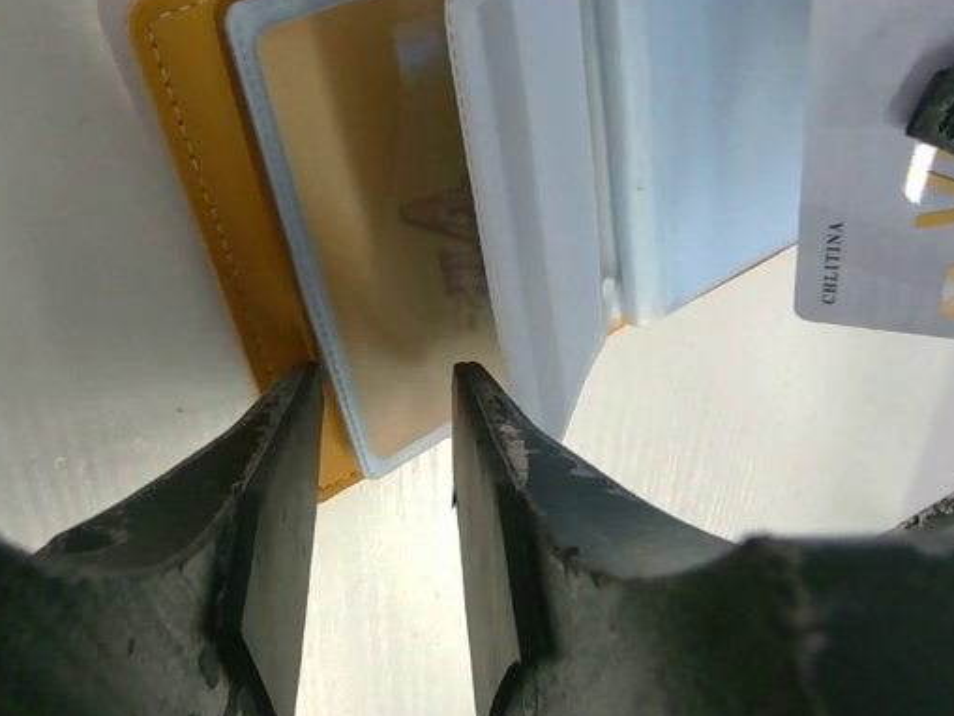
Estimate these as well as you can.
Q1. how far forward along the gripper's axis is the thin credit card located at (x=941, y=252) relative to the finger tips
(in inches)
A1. approximately 0.2 in

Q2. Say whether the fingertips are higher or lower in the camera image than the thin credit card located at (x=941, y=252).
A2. lower

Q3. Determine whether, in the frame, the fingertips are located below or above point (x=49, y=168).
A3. below

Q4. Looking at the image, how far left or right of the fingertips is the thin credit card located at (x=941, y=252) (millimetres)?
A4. 92 mm right

